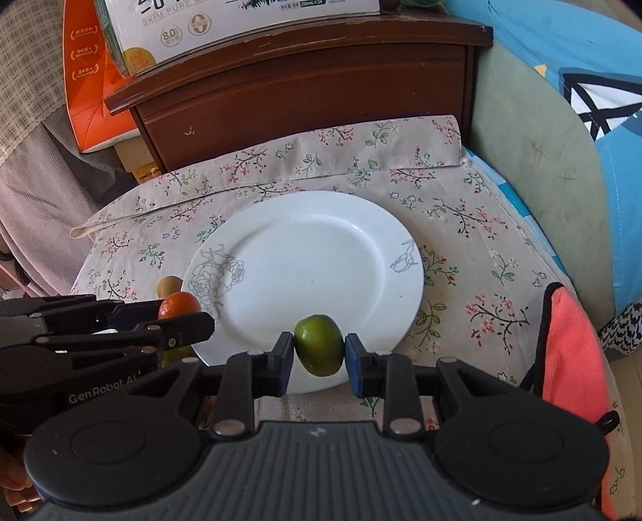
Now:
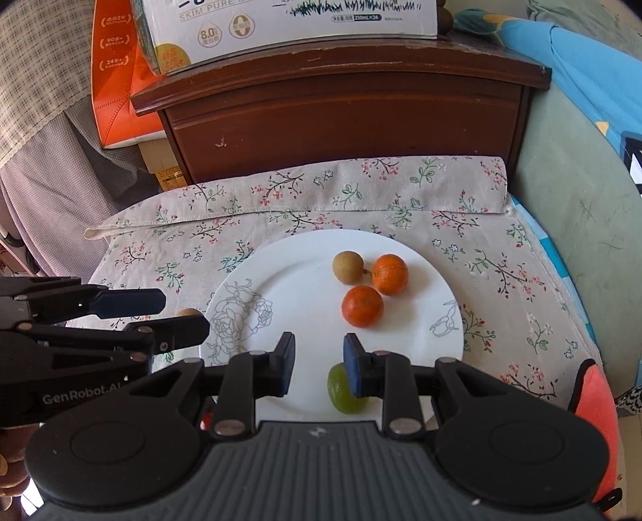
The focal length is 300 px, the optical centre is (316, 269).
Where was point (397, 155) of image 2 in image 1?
[351, 123]
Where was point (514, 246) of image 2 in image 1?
[472, 192]
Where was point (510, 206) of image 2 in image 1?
[466, 158]
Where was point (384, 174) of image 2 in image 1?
[340, 141]
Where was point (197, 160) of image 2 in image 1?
[169, 151]
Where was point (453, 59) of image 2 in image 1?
[393, 29]
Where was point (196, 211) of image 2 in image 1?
[171, 196]
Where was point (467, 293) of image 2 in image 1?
[426, 235]
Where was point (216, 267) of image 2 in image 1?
[192, 240]
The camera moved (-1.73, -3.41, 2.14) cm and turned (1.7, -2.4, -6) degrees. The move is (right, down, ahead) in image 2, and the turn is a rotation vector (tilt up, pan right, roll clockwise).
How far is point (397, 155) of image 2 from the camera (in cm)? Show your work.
Match in image 1: (351, 123)
Lens distortion: too large to triangulate
Estimated depth: about 33.3 cm
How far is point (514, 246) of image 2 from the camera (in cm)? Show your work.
Match in image 1: (472, 192)
Lens distortion: too large to triangulate
Estimated depth: about 27.3 cm
